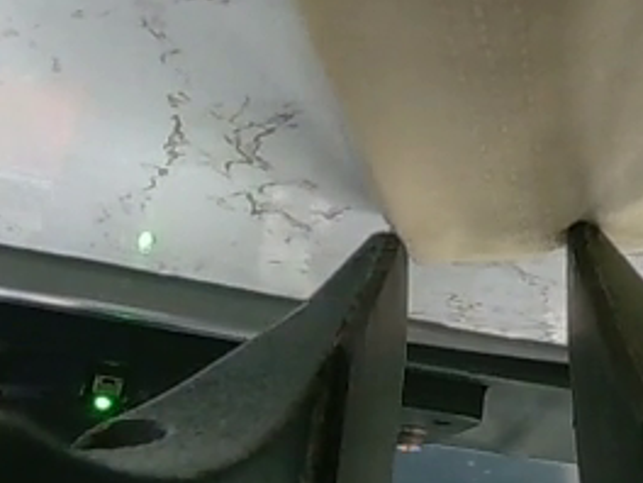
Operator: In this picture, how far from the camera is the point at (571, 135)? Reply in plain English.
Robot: Depth: 113 mm.
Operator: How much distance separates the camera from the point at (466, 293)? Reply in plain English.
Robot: I'd say 191 mm.
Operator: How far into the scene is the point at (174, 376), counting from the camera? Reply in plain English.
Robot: Looks like 258 mm.
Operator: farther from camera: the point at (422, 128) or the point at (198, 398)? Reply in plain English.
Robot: The farther one is the point at (422, 128).
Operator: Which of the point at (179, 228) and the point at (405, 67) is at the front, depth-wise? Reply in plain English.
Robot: The point at (405, 67), by the look of it.
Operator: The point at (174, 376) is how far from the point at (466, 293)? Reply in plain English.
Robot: ~96 mm
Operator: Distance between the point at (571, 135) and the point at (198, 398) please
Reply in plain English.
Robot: The distance is about 54 mm.
